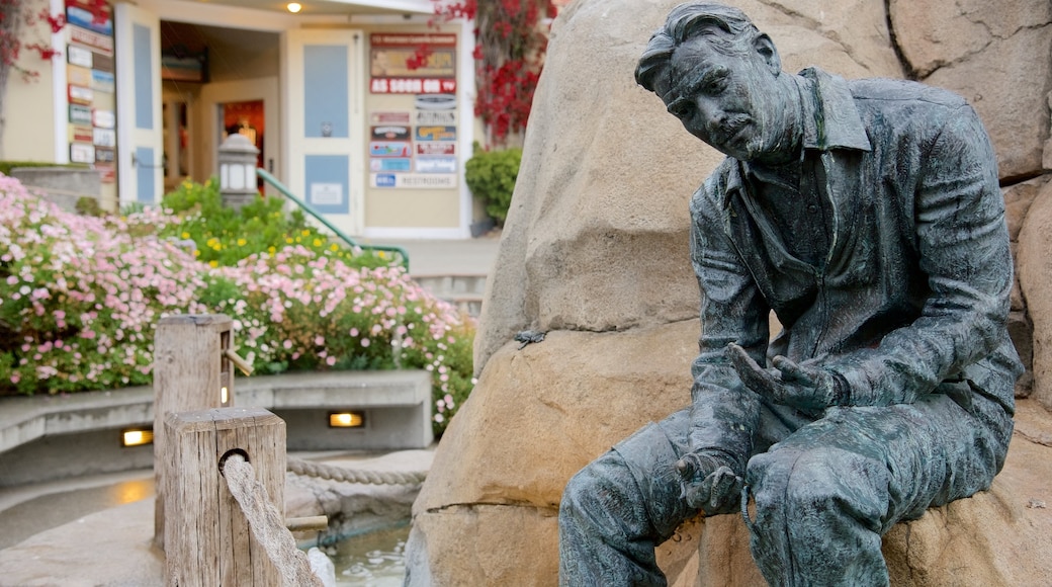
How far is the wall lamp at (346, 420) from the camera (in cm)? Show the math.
Opposite edges: (327, 419), (364, 419)
True span ~ 23.9 cm
Apparent span = 364 - 327 = 37 px
Focal length ~ 1140 px
Distance from the camera = focal length * true span / apparent span = 1140 * 23.9 / 37 = 736.4 cm
